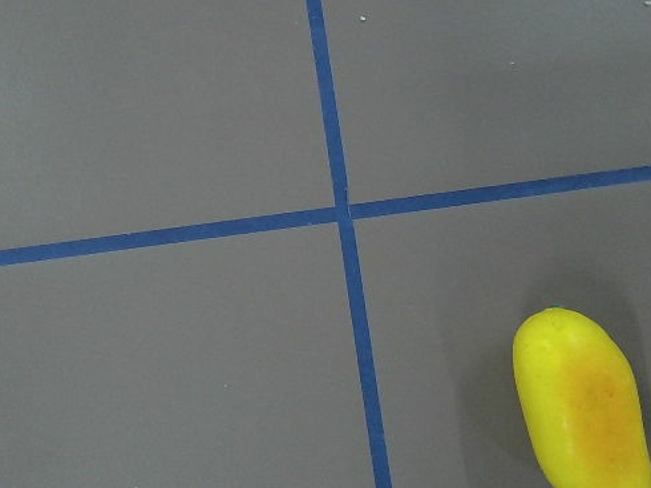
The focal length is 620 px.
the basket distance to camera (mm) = Not visible.
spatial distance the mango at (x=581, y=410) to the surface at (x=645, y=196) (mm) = 153
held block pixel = Not in the image.
